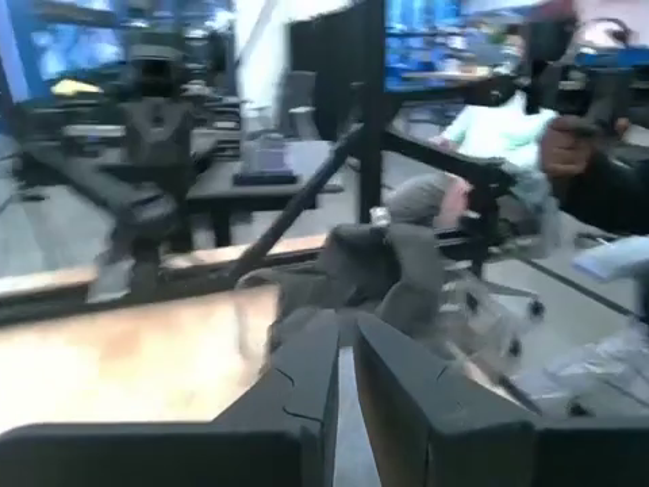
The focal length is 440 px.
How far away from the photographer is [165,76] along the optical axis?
44.2 cm

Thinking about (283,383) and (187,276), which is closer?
(283,383)

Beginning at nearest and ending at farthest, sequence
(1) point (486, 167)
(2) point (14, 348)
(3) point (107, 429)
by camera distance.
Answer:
1. (3) point (107, 429)
2. (2) point (14, 348)
3. (1) point (486, 167)

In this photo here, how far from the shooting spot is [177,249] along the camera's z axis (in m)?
0.794

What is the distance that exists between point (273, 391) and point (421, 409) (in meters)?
0.021

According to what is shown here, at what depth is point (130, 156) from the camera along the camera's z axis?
436 millimetres

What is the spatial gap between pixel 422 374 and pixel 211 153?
0.446 m

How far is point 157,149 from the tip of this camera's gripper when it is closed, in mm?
380

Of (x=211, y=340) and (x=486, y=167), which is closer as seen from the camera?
(x=211, y=340)

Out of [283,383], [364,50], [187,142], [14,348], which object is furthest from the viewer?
[364,50]

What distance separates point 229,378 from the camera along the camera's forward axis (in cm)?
49.9

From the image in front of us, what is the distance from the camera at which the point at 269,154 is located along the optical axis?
1278 millimetres

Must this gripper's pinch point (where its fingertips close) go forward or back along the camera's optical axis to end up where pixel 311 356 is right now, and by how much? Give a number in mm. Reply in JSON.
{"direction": "back", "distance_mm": 31}

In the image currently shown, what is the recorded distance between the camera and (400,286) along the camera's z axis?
14.39 inches

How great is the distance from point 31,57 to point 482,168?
96.3 cm

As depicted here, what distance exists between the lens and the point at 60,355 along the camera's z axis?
53.6 centimetres

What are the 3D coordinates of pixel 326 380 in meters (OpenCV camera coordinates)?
(0.000, 0.022, 0.070)

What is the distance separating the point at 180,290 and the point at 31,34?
725 mm

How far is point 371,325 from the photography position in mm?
96

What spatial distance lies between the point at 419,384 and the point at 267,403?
0.94 inches

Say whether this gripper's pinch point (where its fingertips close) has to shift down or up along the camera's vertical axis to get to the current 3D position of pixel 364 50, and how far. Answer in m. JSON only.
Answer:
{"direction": "up", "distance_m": 0.300}

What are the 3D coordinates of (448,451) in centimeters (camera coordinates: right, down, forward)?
(1.5, 2.6, 5.5)

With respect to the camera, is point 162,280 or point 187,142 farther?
point 162,280

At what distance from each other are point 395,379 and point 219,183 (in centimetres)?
101.5

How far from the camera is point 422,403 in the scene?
0.063m

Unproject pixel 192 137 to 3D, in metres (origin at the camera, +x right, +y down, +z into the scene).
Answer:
(-0.140, -0.112, 0.455)

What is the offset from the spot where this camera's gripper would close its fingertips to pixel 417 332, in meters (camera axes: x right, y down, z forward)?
(0.075, 0.056, 0.269)
